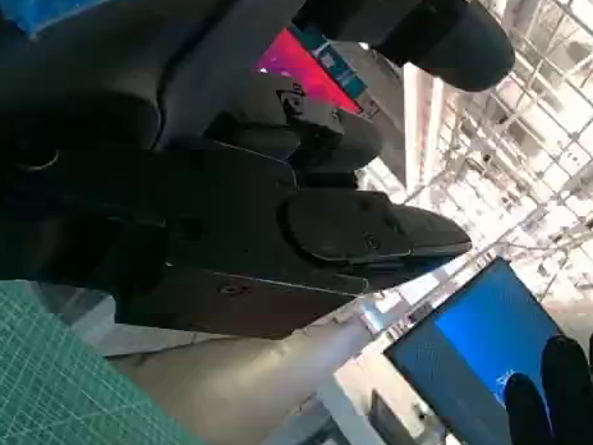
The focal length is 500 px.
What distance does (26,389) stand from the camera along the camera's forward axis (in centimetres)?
34.9

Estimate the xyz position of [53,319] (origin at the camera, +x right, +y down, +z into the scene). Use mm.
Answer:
(-203, 80, 427)

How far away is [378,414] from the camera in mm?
1089

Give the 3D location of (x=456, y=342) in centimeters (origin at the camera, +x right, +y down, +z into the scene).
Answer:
(34.2, 25.4, 107.0)

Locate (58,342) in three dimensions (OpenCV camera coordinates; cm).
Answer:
(-19.2, 9.6, 41.4)

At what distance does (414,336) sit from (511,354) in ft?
0.792

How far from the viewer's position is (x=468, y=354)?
42.41 inches

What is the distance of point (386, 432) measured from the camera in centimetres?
103.8

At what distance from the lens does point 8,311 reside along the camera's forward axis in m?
0.383

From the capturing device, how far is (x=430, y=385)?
41.75 inches

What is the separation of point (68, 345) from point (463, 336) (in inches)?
33.89

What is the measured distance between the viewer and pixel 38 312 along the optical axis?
0.417 meters

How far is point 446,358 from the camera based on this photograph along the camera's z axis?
3.496 feet

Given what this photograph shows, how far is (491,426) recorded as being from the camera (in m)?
1.093
